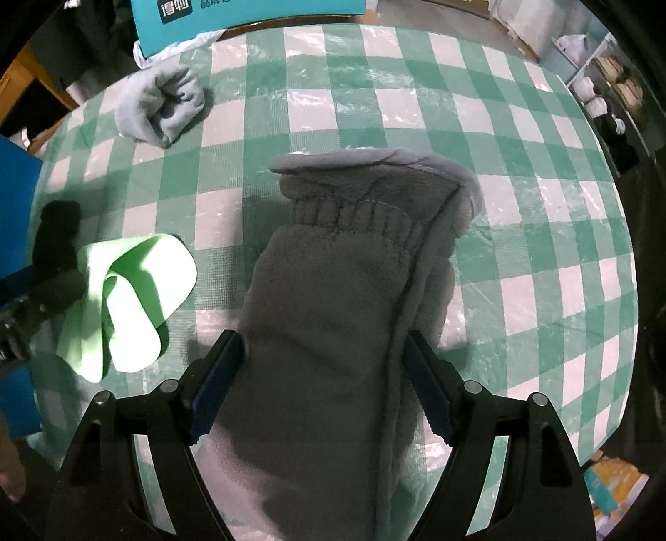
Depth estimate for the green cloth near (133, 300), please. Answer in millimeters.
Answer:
~120 millimeters
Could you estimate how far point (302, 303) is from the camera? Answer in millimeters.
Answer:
~108 millimeters
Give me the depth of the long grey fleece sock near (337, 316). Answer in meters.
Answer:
~0.106 meters
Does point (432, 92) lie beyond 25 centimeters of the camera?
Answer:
nope
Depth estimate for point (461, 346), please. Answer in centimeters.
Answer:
~12.1 centimeters
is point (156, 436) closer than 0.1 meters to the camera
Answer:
yep
